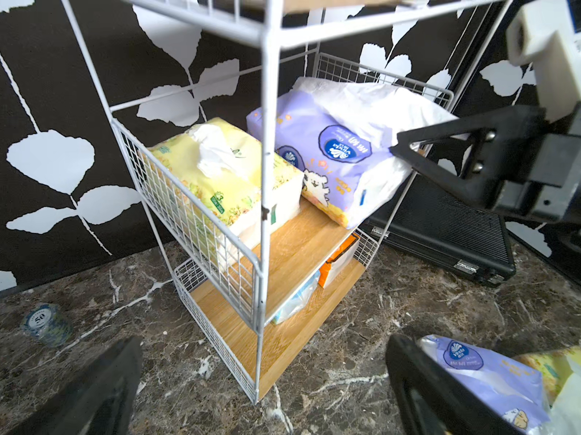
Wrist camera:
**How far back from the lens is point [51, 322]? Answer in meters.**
0.323m

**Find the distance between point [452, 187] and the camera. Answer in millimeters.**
187mm

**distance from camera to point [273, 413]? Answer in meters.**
0.339m

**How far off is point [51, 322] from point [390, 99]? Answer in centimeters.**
49.9cm

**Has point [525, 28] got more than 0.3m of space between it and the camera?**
no

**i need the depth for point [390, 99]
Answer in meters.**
0.205m

